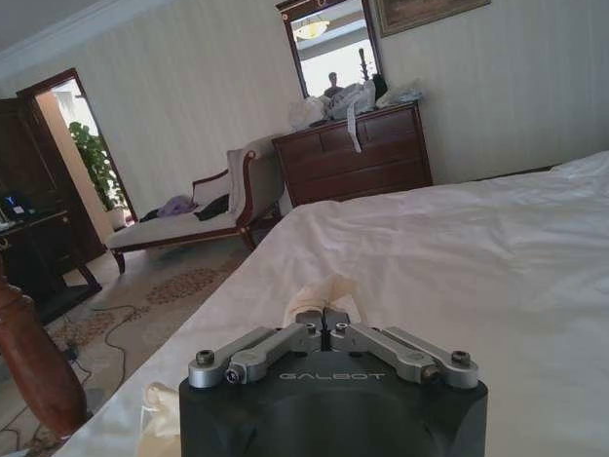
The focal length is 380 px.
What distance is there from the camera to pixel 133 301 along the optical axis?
298.8 centimetres

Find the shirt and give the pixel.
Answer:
(320, 288)

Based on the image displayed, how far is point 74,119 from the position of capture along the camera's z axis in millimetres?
5059

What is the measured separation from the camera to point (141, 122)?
4.03 meters

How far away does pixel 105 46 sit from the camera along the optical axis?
150.97 inches

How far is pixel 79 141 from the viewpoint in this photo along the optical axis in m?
5.24

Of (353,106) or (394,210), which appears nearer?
(394,210)

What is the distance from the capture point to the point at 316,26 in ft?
10.38

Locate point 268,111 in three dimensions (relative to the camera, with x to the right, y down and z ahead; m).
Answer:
(-0.340, -1.102, 3.596)

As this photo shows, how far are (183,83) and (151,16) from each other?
0.66 m

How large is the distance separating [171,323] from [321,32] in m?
2.56

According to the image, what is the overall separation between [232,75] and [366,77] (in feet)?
4.16

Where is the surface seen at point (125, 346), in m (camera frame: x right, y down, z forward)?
(-1.091, 0.718, 2.292)

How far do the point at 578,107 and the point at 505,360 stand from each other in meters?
3.15

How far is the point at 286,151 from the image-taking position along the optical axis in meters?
3.15

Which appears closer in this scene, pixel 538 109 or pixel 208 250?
pixel 538 109

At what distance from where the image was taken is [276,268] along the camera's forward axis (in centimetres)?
112.6

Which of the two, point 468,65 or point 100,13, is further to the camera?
point 100,13
